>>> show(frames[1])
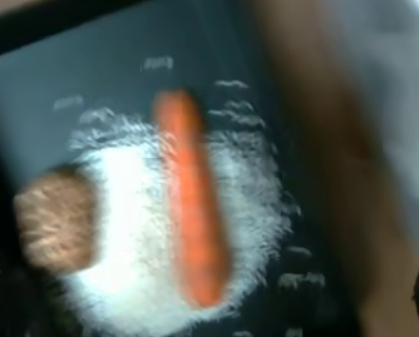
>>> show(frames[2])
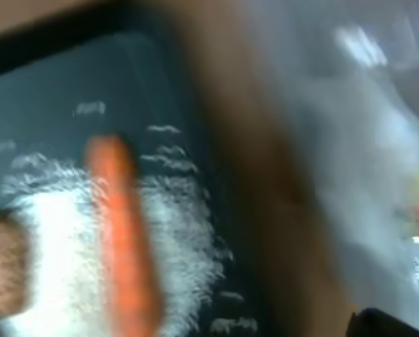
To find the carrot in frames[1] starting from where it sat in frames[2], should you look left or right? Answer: Right
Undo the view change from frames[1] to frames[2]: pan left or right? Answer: Left
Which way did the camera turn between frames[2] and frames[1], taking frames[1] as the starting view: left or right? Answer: Right
